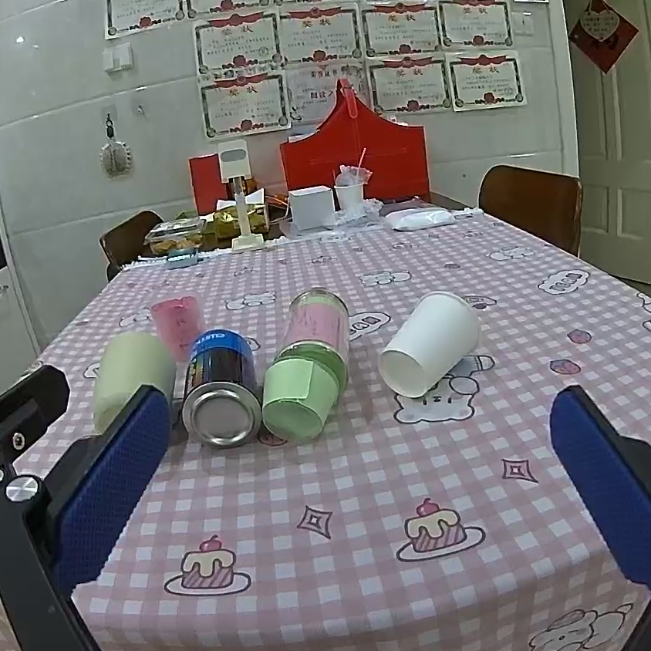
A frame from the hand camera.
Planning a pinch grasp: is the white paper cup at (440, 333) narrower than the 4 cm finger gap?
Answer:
nope
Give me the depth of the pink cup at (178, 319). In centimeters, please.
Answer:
50.9
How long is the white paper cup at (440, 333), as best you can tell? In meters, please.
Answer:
0.105
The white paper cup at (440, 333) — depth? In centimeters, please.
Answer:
41.2
